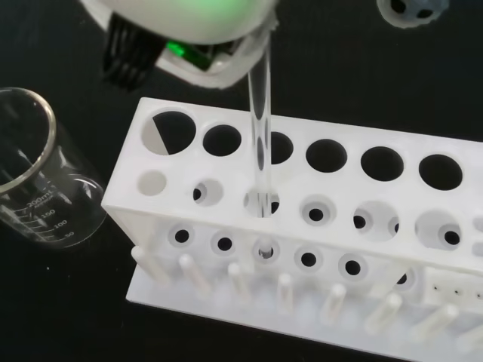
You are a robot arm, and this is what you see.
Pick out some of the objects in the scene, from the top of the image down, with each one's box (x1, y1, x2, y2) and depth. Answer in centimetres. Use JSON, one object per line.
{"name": "glass beaker", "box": [0, 88, 106, 247], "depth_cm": 26.5}
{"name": "white plastic object", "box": [103, 98, 483, 362], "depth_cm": 30.5}
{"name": "white plastic object", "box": [131, 246, 170, 286], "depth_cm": 25.7}
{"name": "white plastic object", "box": [179, 254, 211, 297], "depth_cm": 24.9}
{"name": "white plastic object", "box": [228, 262, 251, 303], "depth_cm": 23.7}
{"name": "white plastic object", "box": [277, 273, 294, 314], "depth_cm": 24.2}
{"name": "white plastic object", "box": [320, 284, 346, 325], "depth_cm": 24.8}
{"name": "white plastic object", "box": [365, 293, 402, 335], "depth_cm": 23.1}

